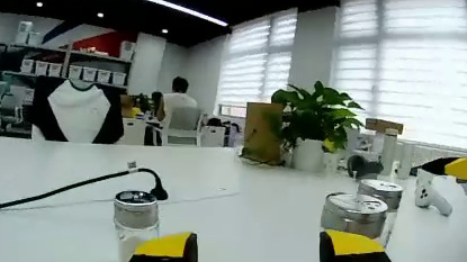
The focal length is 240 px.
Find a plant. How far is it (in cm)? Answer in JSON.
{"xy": [319, 115], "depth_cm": 88.7}
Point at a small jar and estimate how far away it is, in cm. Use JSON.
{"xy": [134, 206], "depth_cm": 18.0}
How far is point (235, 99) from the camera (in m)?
3.967
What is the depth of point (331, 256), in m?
0.082
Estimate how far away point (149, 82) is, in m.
4.553
